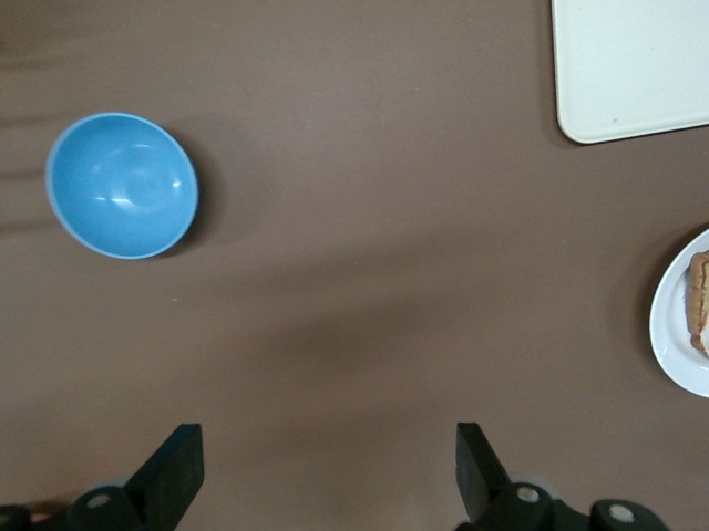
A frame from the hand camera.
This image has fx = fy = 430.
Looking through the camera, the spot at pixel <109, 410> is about 50.1 centimeters away.
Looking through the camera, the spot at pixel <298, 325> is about 49.0 centimeters away.
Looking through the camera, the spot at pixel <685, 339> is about 50.6 centimeters away.
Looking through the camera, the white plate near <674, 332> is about 50.1 centimeters away.
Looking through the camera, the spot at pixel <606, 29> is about 43.6 centimeters away.
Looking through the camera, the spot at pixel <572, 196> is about 47.4 centimeters away.
